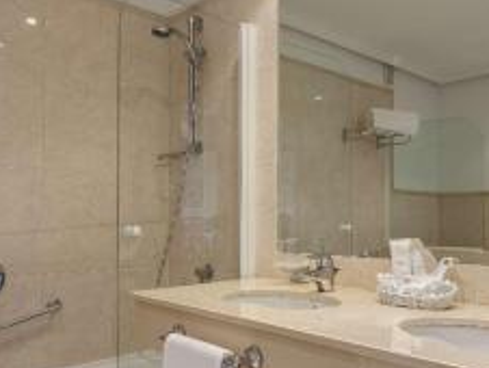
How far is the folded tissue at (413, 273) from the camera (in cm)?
141.3
